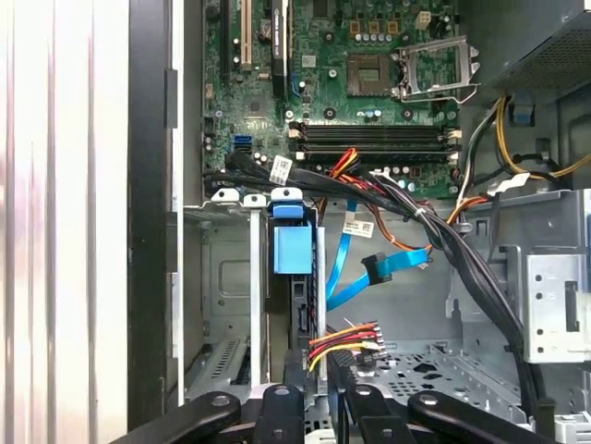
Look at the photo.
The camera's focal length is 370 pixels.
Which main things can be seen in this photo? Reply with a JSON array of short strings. ["green circuit board", "metal computer case", "black cables", "blue flat cables", "red, yellow and orange wires", "memory slots", "blue plastic part", "black gripper"]
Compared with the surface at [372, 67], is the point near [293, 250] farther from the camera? no
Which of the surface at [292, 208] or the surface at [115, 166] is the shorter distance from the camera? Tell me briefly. Closer: the surface at [292, 208]
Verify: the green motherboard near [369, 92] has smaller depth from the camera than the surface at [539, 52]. no
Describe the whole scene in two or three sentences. The photo looks into an open metal computer case, with a green circuit board at the top and bundles of black, blue and multicoloured cables running across the middle. Below the board are metal brackets and a bright blue plastic part. A black gripper reaches in from the bottom edge.
